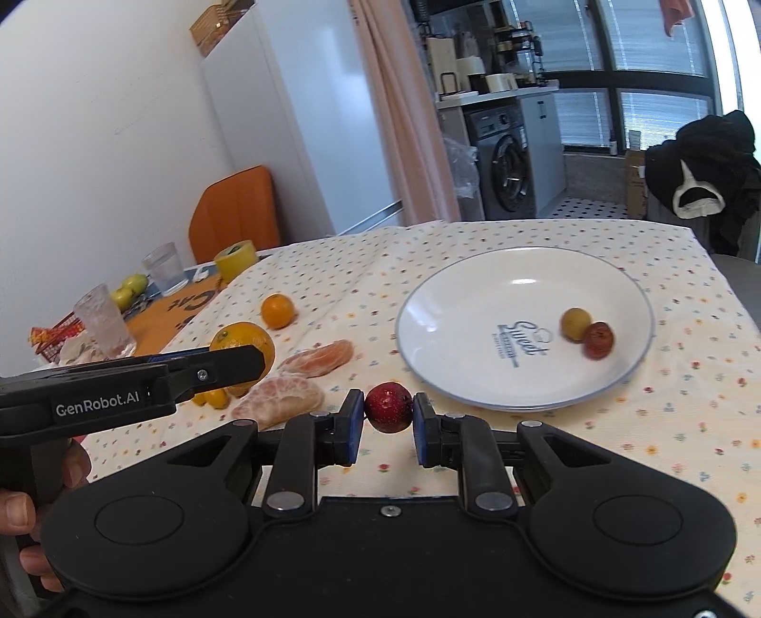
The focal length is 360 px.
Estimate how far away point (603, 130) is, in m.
2.03
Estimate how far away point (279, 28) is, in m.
0.77
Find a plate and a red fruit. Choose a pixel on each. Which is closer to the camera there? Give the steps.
Plate: at (638, 290), depth ≈ 23.7 cm
Red fruit: at (388, 413), depth ≈ 13.1 cm
Depths: 13.1 < 23.7
Closer: red fruit
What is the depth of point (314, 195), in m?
1.05
